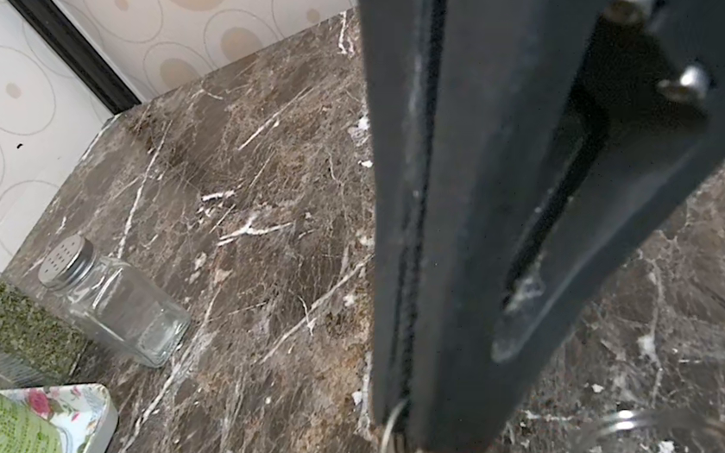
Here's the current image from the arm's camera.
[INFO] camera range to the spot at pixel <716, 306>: 23cm
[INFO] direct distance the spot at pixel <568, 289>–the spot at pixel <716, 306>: 18cm
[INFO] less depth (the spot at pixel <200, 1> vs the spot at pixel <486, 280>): the spot at pixel <486, 280>
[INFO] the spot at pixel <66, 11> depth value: 77cm
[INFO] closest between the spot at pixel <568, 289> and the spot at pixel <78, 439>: the spot at pixel <568, 289>
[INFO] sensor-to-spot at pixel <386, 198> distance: 8cm
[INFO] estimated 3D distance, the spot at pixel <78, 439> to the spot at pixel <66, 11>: 59cm
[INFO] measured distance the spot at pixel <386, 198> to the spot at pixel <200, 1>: 72cm
